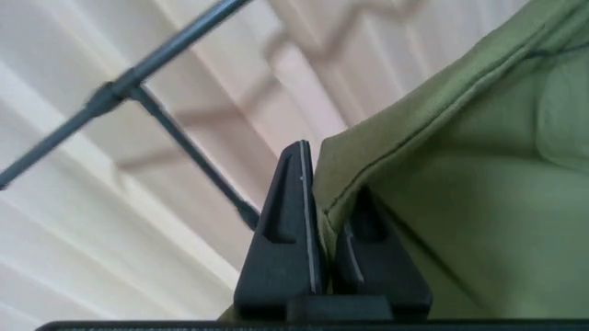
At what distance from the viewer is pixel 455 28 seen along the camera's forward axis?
0.594 meters

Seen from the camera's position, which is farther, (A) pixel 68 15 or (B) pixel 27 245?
(B) pixel 27 245

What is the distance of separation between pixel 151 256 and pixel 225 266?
19.6 cm

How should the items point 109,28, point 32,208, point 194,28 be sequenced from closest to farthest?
point 194,28 → point 109,28 → point 32,208

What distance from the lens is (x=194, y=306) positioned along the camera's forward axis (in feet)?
2.949

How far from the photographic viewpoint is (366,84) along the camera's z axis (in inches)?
25.27

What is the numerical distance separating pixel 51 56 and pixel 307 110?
467 mm

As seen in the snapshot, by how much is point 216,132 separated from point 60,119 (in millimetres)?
291

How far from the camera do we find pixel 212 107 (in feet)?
2.026

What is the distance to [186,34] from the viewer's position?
0.382 m

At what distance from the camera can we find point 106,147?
591mm

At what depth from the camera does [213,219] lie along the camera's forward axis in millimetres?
747

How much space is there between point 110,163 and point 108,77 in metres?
0.168

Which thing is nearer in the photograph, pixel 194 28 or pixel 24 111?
pixel 194 28

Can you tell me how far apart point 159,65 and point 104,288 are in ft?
2.411

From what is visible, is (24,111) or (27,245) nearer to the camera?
(24,111)

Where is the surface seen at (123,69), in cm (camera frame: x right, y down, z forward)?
(-29.5, -16.3, 51.9)

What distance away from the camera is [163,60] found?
15.57 inches

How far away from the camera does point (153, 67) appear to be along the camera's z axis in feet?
1.309

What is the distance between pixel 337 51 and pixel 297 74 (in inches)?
5.02

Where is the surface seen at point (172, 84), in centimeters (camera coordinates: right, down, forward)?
(-22.6, -14.8, 56.2)

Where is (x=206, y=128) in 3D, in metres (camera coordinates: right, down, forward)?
(-0.176, -0.071, 0.612)

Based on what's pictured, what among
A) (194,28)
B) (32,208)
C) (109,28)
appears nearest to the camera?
(194,28)
